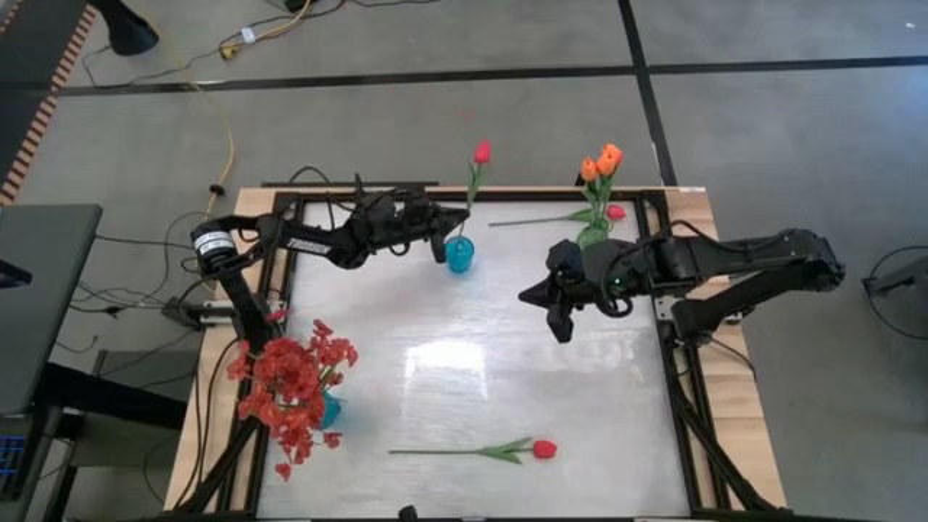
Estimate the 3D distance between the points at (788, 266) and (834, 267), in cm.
9.4
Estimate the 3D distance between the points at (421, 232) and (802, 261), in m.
0.625
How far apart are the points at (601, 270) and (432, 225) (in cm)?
39.7
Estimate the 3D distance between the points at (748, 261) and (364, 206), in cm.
61.5
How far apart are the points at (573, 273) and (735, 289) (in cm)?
37.1
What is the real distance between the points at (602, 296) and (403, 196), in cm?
43.1
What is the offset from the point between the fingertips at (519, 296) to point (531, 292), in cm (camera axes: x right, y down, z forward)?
1.8, -0.8, -1.0
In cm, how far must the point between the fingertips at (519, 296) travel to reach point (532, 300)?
3.2
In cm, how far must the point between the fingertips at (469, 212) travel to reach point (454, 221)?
3.8
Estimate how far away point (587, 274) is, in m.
0.689
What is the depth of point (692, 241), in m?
0.639
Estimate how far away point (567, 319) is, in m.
0.673
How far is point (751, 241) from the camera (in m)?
0.646
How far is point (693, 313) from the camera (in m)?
0.886
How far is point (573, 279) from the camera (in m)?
0.658
